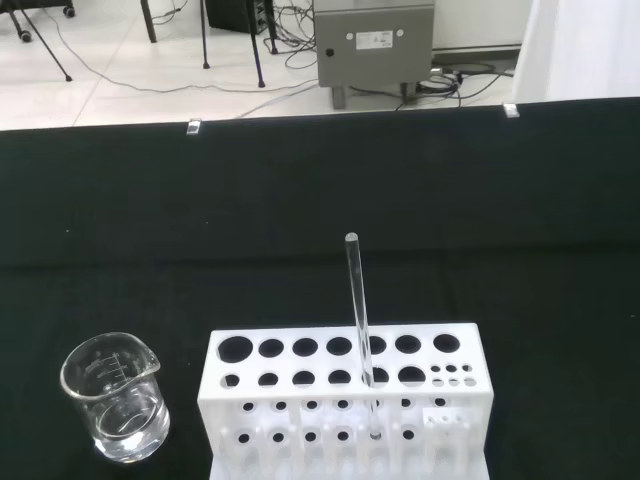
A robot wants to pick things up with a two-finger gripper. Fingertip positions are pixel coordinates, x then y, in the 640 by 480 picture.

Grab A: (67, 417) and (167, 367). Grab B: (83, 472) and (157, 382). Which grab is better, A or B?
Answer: A

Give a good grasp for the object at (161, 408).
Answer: [[60, 411], [165, 358]]

